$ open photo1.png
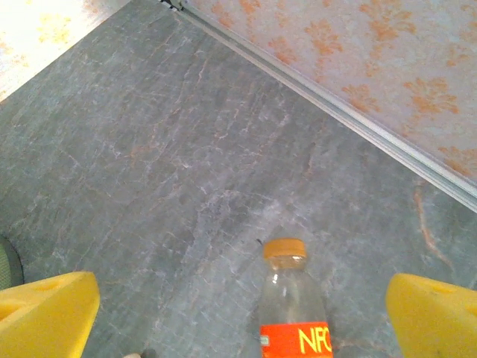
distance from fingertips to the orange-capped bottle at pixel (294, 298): 6.8 inches
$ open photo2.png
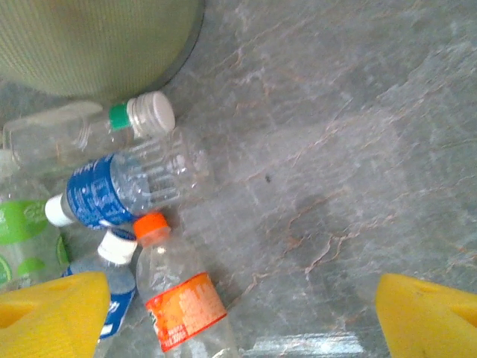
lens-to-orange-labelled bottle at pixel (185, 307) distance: 9.0 inches
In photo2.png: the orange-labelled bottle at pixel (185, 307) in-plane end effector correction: left: 1.8 inches; down: 4.8 inches
